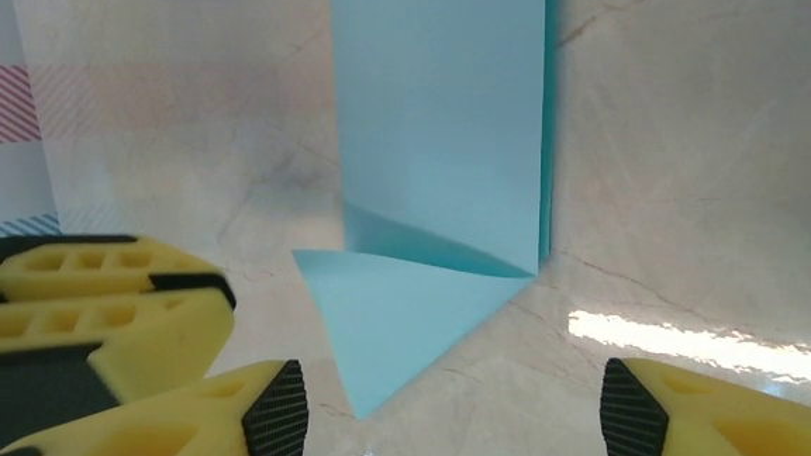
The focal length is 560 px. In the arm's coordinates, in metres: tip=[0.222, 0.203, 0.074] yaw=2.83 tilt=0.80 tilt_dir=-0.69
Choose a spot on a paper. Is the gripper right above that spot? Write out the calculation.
Paper: pixel (437, 79)
Where the gripper would land: (631, 279)
Gap right in the image ≈ -0.066 m
Gap up in the image ≈ 0.049 m
Image right, in the arm's axes = (cos(yaw), sin(yaw)) = (cos(2.83), sin(2.83)) = (-0.952, 0.307)
Image up, in the arm's axes = (-sin(yaw), cos(yaw)) = (-0.307, -0.952)
Move = gap right × image right + gap up × image up = -0.066 × (-0.952, 0.307) + 0.049 × (-0.307, -0.952) = (0.048, -0.067) m
Target = tip + move = (0.222, 0.203) + (0.048, -0.067) = (0.270, 0.136) m
Length of the move = √(0.048² + (-0.067)²) = 0.082 m
Lined up (within 0.02 m)? 0.082 ≥ 0.02, so no
